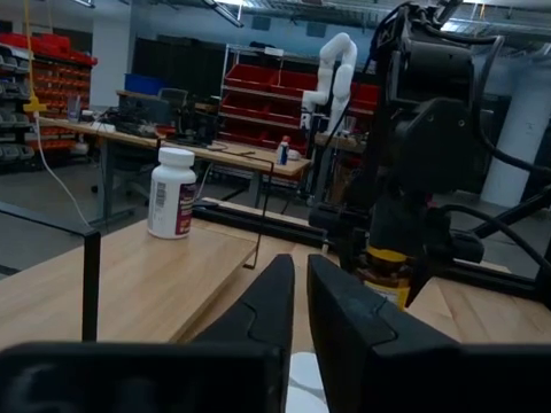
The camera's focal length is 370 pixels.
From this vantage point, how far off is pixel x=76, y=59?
Approximately 13.4 ft

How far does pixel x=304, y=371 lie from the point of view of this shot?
Approximately 1.0 ft

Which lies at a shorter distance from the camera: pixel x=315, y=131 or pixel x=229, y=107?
Pixel x=315, y=131

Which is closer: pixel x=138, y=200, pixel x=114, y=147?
Pixel x=114, y=147

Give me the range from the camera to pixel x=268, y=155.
Approximately 9.3 ft

